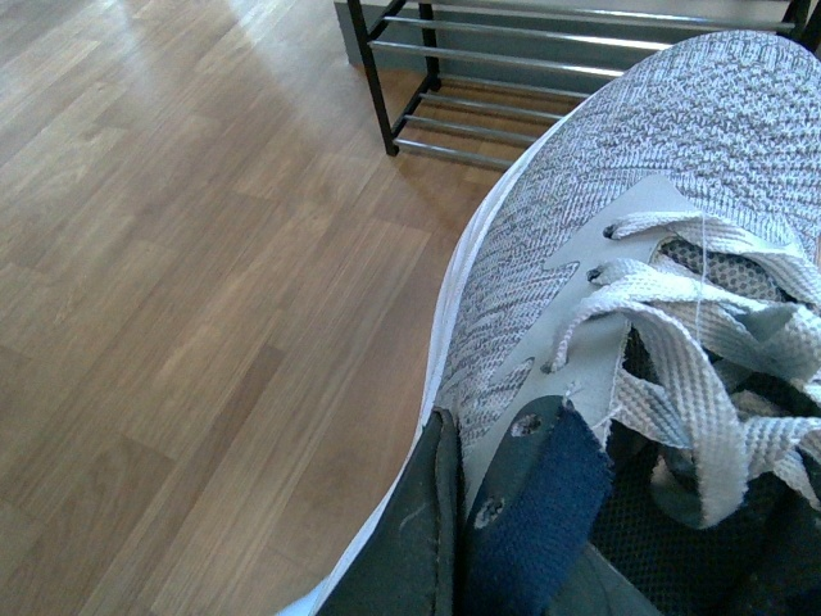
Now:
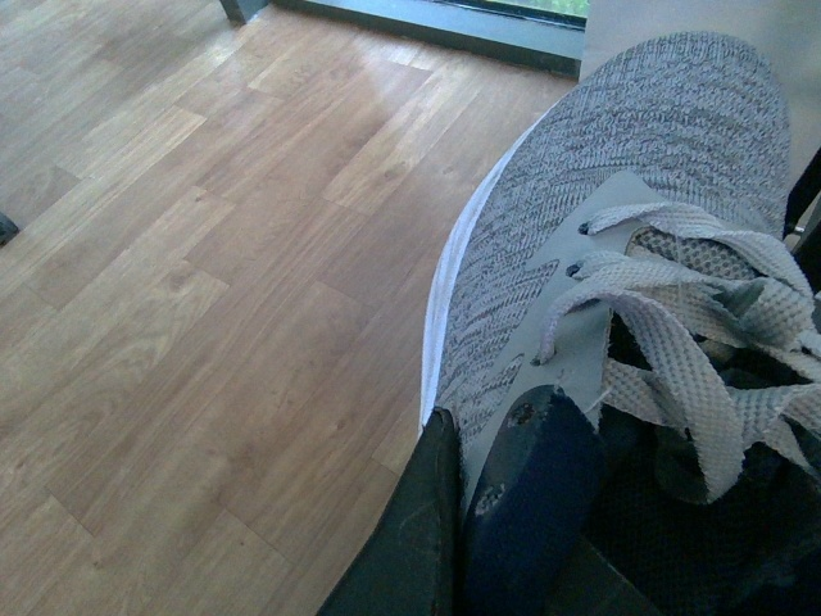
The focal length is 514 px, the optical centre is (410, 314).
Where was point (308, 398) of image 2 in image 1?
[309, 398]
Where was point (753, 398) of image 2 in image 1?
on the gripper
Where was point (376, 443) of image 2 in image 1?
[379, 443]
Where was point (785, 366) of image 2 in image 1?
on the gripper
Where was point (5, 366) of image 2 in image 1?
out of view
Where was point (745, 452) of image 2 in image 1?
on the gripper
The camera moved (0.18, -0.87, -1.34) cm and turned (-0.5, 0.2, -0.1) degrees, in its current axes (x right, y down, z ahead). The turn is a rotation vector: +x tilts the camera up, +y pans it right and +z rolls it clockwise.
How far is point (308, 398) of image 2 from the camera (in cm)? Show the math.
Same point in image 1: (309, 398)
Lens distortion: small
With the camera's turn undone = (309, 398) rotated by (0.5, -0.2, 0.1) degrees = (307, 393)
Parallax in y = 393 − 398 = -5 px, too small to triangulate
Depth ≈ 66.0 cm
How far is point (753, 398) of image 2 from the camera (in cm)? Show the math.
Same point in image 1: it moves with the camera, so can't triangulate
Depth ≈ 8.2 cm
